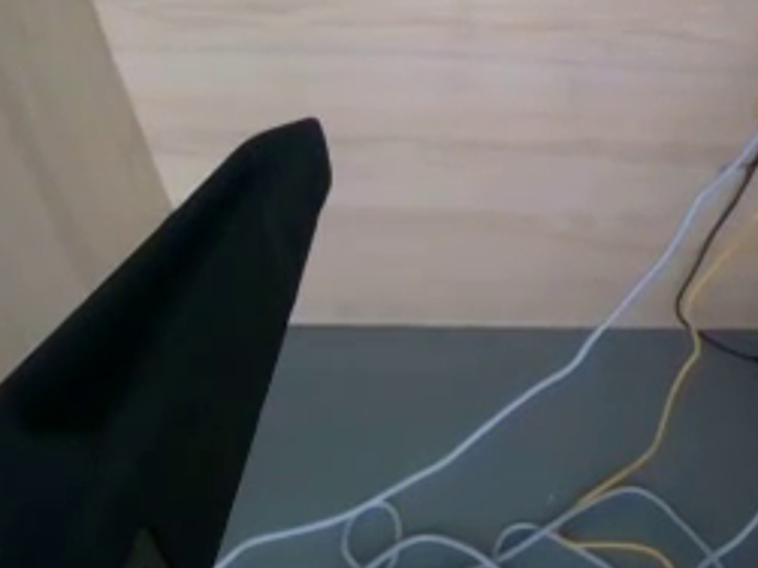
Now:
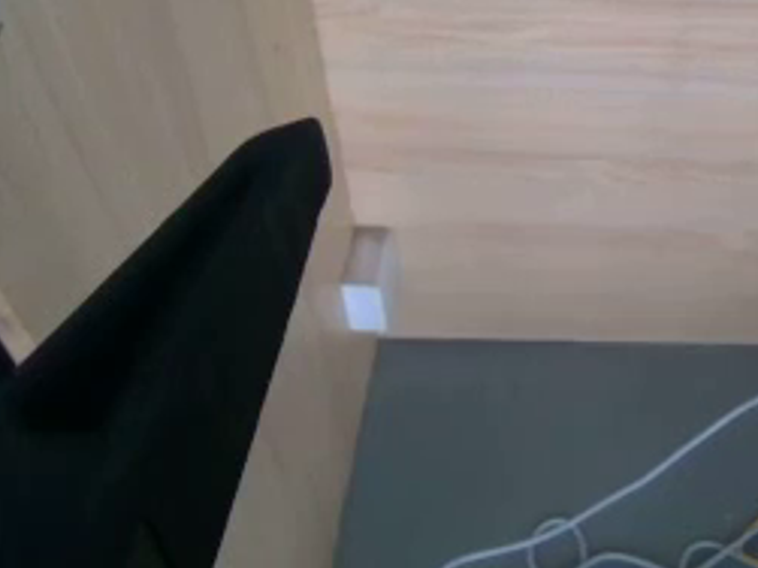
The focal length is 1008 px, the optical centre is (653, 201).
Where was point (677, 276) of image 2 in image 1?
[507, 257]
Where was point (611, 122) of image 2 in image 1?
[405, 100]
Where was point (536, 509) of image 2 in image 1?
[358, 485]
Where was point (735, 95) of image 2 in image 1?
[523, 72]
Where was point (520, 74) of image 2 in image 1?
[304, 51]
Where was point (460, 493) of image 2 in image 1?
[285, 470]
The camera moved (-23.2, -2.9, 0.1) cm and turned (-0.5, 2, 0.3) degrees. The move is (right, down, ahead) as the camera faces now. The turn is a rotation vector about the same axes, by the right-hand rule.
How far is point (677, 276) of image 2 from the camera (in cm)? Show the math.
Same point in image 1: (507, 257)
Lens distortion: small
With the camera's turn undone = (507, 257) rotated by (0.5, -2, -0.3) degrees = (471, 249)
Disparity in x = 471 - 677 = -206 px
Pixels from centre = 471 - 653 = -182 px
Depth = (focal length * move right - pixels from centre * move ahead) / disparity = (1008 * (-23.2) - (-182) * 0.1) / (-206) = (-23385.6 - (-18.2)) / (-206) = -23367.4 / (-206) = 113.4 cm
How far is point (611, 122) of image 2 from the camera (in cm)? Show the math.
Same point in image 1: (405, 100)
Lens distortion: small
With the camera's turn undone = (405, 100) rotated by (0.5, -2, -0.3) degrees = (367, 92)
Disparity in x = 367 - 611 = -244 px
Pixels from centre = 367 - 653 = -286 px
Depth = (focal length * move right - pixels from centre * move ahead) / disparity = (1008 * (-23.2) - (-286) * 0.1) / (-244) = (-23385.6 - (-28.6)) / (-244) = -23357 / (-244) = 95.7 cm
